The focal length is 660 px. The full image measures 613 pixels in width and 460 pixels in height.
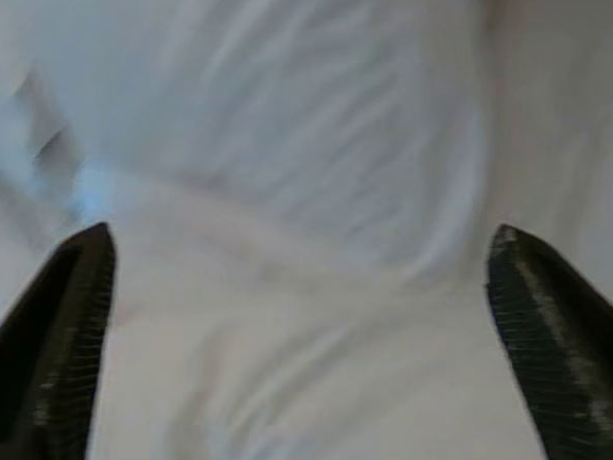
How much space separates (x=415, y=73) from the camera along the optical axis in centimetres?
38.1

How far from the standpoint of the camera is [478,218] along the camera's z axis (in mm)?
430

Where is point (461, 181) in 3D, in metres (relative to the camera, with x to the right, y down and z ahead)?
(0.093, -0.029, 0.415)

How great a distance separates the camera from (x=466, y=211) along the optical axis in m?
0.422

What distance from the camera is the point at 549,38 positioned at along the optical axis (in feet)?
1.393

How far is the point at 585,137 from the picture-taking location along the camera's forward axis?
0.444m

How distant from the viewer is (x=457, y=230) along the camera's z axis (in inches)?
16.91

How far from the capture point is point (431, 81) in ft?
1.260

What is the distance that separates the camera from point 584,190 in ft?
1.451

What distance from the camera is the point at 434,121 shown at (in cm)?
39.7
